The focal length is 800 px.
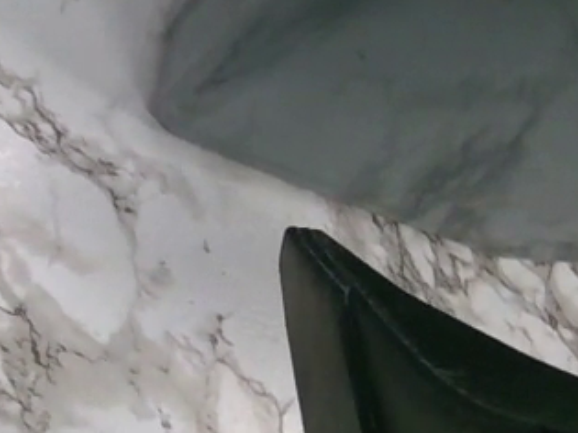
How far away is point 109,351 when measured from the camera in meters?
0.355

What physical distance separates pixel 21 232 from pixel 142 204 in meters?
0.057

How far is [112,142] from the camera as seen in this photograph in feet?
1.183

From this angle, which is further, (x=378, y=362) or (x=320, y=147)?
(x=320, y=147)

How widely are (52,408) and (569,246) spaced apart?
0.241 meters

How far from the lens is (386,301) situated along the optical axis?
0.355ft

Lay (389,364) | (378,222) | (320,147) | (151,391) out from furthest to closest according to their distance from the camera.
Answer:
1. (378,222)
2. (151,391)
3. (320,147)
4. (389,364)

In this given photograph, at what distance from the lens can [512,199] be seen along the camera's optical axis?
340mm

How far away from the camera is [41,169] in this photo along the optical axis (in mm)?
346

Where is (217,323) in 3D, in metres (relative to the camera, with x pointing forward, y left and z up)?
(0.376, 0.035, -0.050)

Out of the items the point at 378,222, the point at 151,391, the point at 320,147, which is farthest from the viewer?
the point at 378,222

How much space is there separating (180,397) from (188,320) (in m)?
0.035

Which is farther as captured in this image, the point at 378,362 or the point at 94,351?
the point at 94,351

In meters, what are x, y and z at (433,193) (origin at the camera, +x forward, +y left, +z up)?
(0.357, -0.060, 0.011)

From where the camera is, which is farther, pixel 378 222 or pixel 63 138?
pixel 378 222

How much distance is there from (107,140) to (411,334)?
0.284m

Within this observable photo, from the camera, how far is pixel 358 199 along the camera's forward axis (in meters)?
0.388

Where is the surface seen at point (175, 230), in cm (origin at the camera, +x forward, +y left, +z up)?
(37.0, 5.4, -0.6)

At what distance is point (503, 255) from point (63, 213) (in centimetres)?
22.5

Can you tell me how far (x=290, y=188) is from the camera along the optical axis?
395mm

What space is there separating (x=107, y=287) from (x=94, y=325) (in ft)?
0.059

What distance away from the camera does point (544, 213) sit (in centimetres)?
35.1

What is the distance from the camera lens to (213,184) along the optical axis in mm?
380
